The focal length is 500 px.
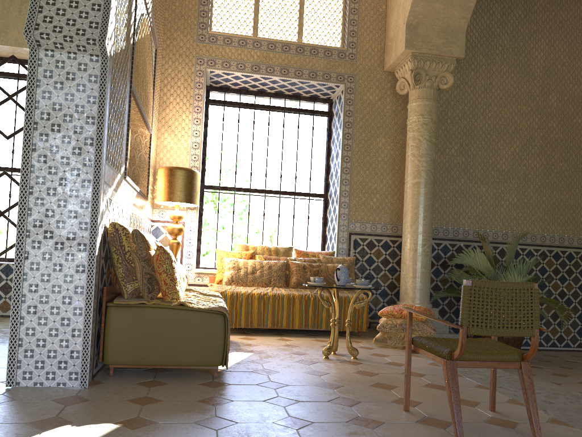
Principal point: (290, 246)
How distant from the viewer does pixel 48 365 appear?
4.60 metres

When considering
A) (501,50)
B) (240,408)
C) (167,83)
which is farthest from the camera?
(501,50)

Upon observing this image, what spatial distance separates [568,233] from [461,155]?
302 cm

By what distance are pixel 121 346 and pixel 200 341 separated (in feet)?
2.57

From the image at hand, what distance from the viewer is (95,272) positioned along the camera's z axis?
4693 mm

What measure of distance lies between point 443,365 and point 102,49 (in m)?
4.07

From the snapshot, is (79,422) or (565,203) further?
(565,203)

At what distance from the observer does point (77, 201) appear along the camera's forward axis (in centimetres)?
468

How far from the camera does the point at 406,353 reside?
4.50 m

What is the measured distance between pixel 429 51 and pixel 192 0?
470 centimetres

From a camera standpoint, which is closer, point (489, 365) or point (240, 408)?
point (489, 365)

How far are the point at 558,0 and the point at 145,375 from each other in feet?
38.6

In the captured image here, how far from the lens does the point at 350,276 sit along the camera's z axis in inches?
383

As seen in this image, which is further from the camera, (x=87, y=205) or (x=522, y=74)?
(x=522, y=74)

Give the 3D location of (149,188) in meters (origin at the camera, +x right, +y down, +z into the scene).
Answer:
(-2.50, -1.04, 8.90)

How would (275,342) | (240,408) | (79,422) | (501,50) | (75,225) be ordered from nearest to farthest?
(79,422)
(240,408)
(75,225)
(275,342)
(501,50)

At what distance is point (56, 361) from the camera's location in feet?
15.1

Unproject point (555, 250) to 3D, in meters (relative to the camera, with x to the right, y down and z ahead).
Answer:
(5.83, 0.09, 11.08)

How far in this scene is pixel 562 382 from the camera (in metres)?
7.79

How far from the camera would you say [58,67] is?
4.68 m

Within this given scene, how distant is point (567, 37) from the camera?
11262 mm

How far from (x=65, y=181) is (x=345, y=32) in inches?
303

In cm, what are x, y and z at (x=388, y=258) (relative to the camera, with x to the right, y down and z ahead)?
(202, 25, 1043)
